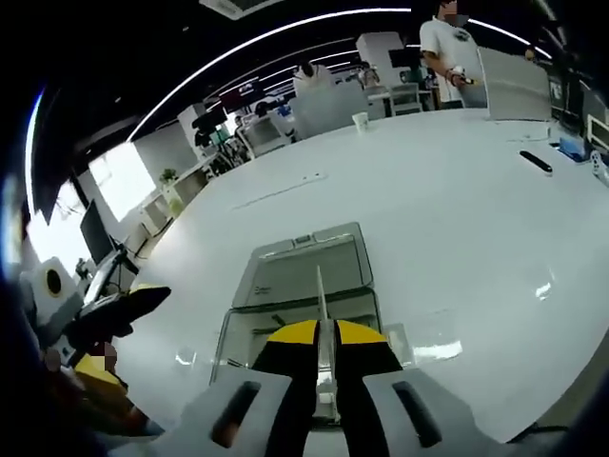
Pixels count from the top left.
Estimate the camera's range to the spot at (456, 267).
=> 7.7 in
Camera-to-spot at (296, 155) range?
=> 30.9 in
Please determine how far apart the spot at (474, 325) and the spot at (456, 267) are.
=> 3.0 in
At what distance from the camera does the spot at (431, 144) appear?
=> 19.1 in
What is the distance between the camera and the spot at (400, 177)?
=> 15.3 in
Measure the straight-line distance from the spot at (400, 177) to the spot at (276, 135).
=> 76.5 in
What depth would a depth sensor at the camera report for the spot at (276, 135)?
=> 77.4 in
